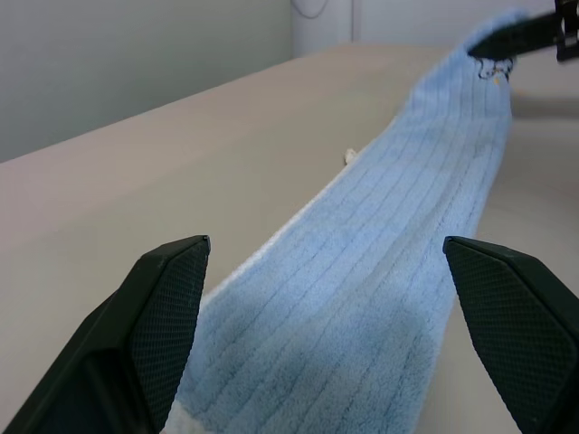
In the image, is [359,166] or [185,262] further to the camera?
[359,166]

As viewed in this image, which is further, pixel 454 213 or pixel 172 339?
pixel 454 213

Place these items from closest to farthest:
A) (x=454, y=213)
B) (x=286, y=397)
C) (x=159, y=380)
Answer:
1. (x=159, y=380)
2. (x=286, y=397)
3. (x=454, y=213)

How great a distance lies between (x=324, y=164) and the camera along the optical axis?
29.3 cm

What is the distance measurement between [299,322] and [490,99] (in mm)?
289

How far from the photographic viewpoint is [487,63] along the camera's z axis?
317mm

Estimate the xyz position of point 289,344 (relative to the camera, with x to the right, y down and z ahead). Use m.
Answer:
(0.000, 0.052, 0.146)

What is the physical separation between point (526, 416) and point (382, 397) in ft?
0.216

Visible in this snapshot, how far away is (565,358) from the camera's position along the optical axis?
6.0cm

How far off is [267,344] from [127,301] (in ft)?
0.302

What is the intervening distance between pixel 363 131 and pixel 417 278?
20.0 cm

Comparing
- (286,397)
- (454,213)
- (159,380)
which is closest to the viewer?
(159,380)

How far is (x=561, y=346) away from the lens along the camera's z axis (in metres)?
0.060

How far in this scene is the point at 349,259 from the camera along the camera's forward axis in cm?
19.1

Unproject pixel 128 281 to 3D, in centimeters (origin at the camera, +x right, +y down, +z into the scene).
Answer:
(-3.2, 1.3, 7.0)

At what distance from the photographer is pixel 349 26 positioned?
2.664 ft

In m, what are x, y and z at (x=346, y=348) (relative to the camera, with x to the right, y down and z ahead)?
(0.023, 0.053, 0.144)

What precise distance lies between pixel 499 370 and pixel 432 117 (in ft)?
0.976

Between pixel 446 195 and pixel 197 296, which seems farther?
pixel 446 195

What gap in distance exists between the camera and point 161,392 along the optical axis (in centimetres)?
6.9

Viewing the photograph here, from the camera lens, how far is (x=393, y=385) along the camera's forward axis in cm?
13.0

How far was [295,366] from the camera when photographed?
0.454 feet
